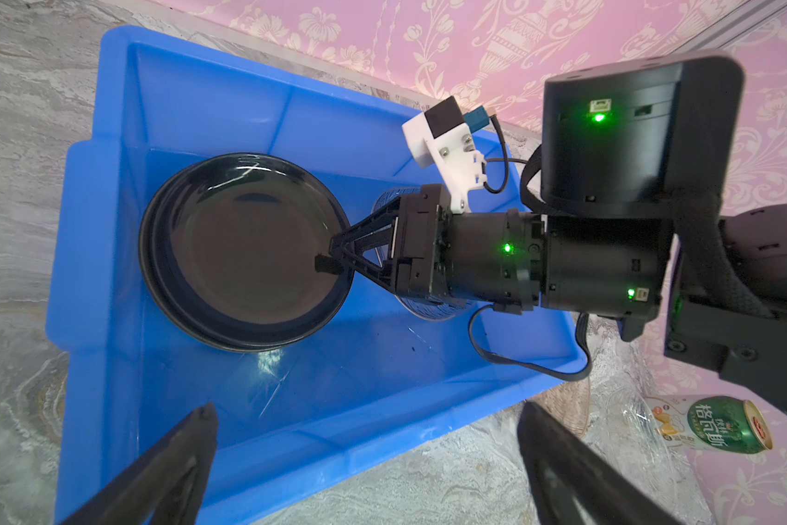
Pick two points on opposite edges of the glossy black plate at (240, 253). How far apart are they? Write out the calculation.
Physical size ≈ 14.4 cm
Edge pixels: (236, 153), (254, 352)
Size in the image = sqrt((254 - 236)^2 + (352 - 153)^2) = 200 px
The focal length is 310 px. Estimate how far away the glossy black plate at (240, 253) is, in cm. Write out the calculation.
Distance from the camera = focal length * physical size / size in the image = 310 * 14.4 / 200 = 22.3 cm
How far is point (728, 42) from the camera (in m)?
0.51
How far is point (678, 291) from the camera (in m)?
0.14
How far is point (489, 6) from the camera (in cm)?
40.3
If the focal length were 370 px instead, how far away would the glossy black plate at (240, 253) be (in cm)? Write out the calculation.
Distance from the camera = focal length * physical size / size in the image = 370 * 14.4 / 200 = 26.6 cm
